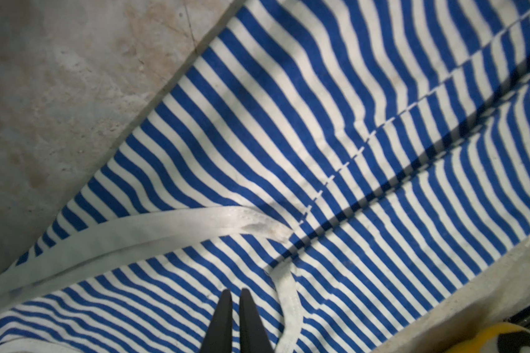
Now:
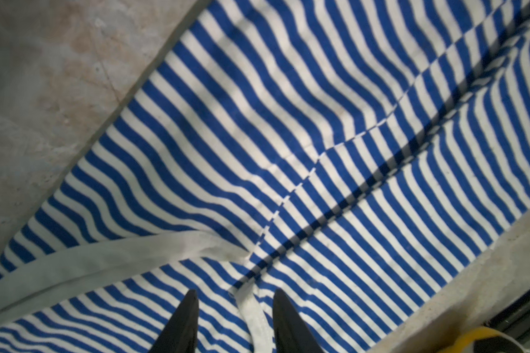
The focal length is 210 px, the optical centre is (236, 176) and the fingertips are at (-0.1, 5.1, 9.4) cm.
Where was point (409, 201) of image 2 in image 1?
[452, 186]
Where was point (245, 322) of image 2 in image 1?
[278, 300]
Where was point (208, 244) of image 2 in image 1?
[252, 220]
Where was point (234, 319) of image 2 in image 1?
[266, 297]
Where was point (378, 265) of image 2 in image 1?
[412, 250]
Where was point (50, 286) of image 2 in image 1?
[102, 254]
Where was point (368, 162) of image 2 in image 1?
[415, 143]
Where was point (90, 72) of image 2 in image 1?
[173, 17]
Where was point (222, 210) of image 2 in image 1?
[268, 186]
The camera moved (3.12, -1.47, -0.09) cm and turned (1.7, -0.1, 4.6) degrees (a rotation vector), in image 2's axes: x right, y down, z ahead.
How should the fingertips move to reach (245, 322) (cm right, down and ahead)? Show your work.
In image 1: (278, 300)
Lens distortion: small
Without the rotation = (278, 300) rotated by (-1.7, 0.1, -4.6) degrees = (289, 305)
Parallax in x = 289 − 245 = 44 px
Pixels from centre = 289 − 236 = 53 px
Depth = (focal length × move right − pixels from centre × move ahead) ÷ parallax = (210 × 3.12 − 53 × (-0.09)) ÷ 44 = (655.2 − (-4.77)) ÷ 44 = 659.97 ÷ 44 = 15.0 cm
Right of the camera ≈ 0.7 cm
Down from the camera ≈ 9.7 cm
From the fingertips = (right, down, depth) − fingertips = (0.7, 9.7, 15.0) − (-0.1, 5.1, 9.4) = (0.8, 4.6, 5.6) cm
Between the fingers? no
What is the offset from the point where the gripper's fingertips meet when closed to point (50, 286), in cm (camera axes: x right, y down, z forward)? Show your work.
In image 1: (102, 254)
Lens distortion: small
Without the rotation = (102, 254) rotated by (-1.7, 0.1, -4.6) degrees = (108, 272)
Parallax in x = 108 − 50 = 58 px
Pixels from centre = 108 − 236 = -128 px
Depth = (focal length × move right − pixels from centre × move ahead) ÷ parallax = (210 × 3.12 − (-128) × (-0.09)) ÷ 58 = (655.2 − 11.52) ÷ 58 = 643.68 ÷ 58 = 11.1 cm
Right of the camera ≈ -9.9 cm
Down from the camera ≈ 5.4 cm
From the fingertips = (right, down, depth) − fingertips = (-9.9, 5.4, 11.1) − (-0.1, 5.1, 9.4) = (-9.8, 0.3, 1.7) cm
Between the fingers? no
